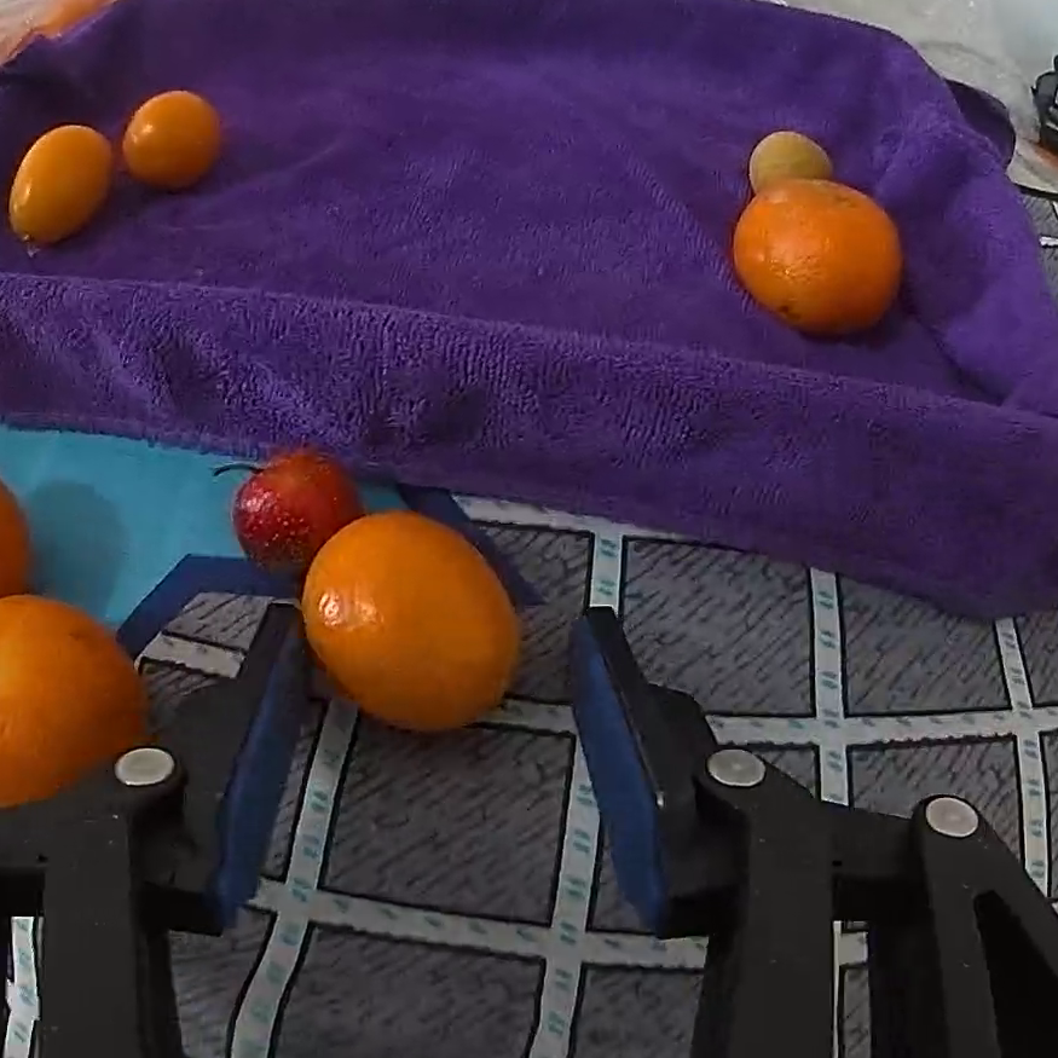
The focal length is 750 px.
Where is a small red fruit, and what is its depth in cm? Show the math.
Position in the image: (298, 509)
Edges: (244, 552), (338, 464)
Span in the image = sqrt((338 - 244)**2 + (552 - 464)**2) = 129 px
Physical span ~ 2.3 cm
Depth = focal length * physical span / span in the image = 750 * 2.3 / 129 = 13.4 cm
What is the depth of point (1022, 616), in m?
0.114
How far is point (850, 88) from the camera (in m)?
0.219
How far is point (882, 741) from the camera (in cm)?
10.4
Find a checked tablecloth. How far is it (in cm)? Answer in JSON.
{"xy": [925, 712], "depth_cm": 10.6}
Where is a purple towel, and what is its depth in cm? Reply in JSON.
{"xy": [485, 195], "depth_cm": 19.9}
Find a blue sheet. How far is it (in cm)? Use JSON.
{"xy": [110, 509], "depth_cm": 14.8}
